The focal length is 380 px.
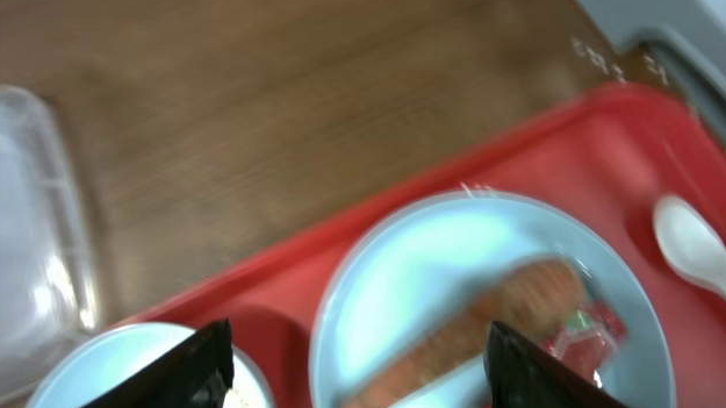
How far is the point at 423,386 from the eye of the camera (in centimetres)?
19.3

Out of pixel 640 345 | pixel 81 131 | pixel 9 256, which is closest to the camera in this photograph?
pixel 640 345

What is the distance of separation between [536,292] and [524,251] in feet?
0.15

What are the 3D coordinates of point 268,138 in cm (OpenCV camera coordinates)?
(-6.1, -4.2, 24.6)

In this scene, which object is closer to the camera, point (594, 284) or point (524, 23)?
point (594, 284)

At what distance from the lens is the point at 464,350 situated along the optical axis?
191 mm

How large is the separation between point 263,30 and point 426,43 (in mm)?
114

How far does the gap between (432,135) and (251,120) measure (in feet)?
0.39

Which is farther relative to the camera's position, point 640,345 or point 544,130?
point 544,130

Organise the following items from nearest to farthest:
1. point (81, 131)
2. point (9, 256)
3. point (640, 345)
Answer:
point (640, 345), point (9, 256), point (81, 131)

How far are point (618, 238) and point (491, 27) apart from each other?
0.16 meters

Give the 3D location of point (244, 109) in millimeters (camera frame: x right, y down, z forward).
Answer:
(-79, -62, 250)

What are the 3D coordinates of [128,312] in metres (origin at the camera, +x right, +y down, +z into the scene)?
(-0.142, 0.065, 0.224)

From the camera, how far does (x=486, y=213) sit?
22.6cm

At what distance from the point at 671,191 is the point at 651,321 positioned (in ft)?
0.28

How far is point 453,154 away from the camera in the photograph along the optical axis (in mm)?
242

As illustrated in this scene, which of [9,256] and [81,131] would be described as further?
[81,131]

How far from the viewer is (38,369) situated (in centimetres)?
21.4

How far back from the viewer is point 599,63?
0.25 metres

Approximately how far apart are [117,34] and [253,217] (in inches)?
6.60

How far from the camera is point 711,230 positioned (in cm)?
21.8

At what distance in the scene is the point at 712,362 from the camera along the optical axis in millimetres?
213

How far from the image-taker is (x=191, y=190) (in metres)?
0.24
